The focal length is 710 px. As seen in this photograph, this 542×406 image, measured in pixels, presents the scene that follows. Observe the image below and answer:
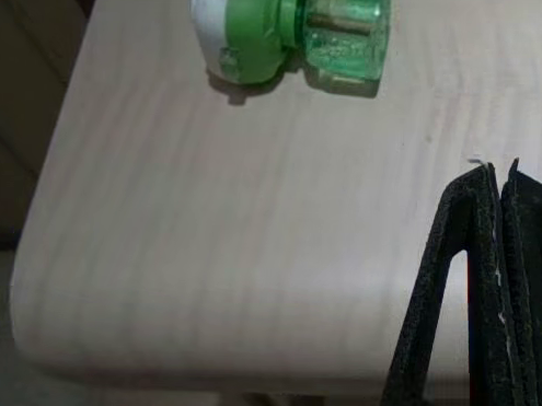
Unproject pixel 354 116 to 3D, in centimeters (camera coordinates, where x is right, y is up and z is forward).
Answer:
(4.0, 4.1, 33.8)

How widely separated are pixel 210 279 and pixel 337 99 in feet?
0.338

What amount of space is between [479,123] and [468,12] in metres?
0.065

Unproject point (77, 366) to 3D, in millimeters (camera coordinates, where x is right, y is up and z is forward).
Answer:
(-82, -72, 337)

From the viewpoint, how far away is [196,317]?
32.4cm

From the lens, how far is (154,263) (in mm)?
327

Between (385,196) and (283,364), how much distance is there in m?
0.088

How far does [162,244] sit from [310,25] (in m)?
0.117

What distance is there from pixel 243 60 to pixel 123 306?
0.391 ft

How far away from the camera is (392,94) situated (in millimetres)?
339

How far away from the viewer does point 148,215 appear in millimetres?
335

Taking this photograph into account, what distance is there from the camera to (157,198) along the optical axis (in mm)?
337

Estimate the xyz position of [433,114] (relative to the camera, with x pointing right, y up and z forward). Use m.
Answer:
(0.077, 0.042, 0.332)

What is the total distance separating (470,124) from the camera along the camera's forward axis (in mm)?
326

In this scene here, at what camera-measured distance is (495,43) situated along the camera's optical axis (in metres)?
0.341

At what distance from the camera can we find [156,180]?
0.341 m

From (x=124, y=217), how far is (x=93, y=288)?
0.109ft

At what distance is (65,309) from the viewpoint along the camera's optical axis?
0.328 meters
